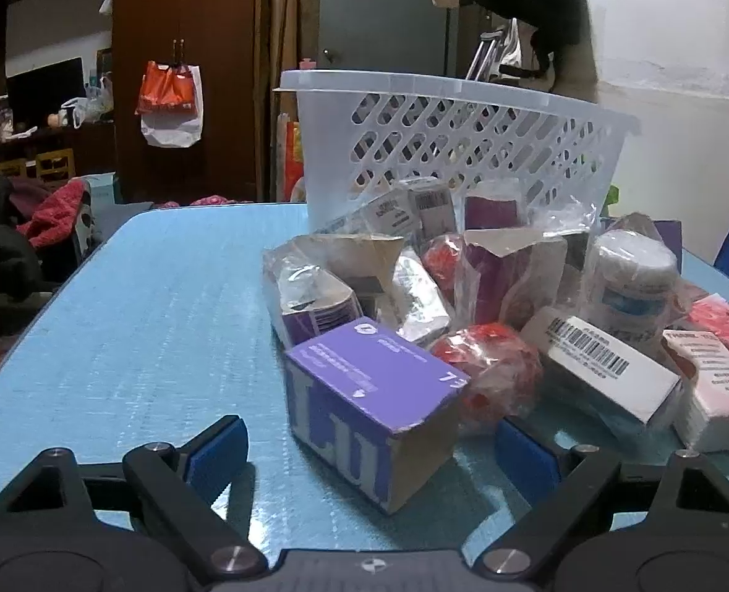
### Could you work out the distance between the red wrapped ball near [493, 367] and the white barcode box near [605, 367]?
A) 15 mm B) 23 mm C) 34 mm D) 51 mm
D

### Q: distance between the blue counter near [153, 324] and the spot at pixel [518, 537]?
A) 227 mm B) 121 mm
A

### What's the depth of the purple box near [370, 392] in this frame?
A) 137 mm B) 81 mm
A

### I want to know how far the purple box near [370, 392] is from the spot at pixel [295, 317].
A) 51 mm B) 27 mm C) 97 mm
A

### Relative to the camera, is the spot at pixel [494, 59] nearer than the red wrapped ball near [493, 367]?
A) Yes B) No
B

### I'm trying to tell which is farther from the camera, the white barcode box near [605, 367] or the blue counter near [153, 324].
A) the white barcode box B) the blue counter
B

